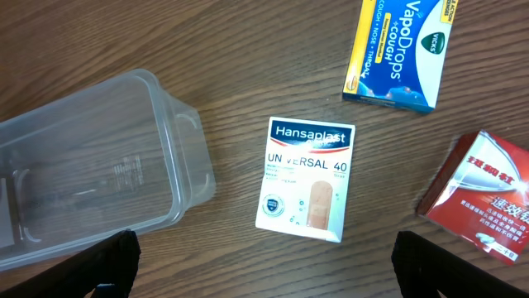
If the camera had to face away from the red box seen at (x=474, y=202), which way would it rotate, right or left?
left
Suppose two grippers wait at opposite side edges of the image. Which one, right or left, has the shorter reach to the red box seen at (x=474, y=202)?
right
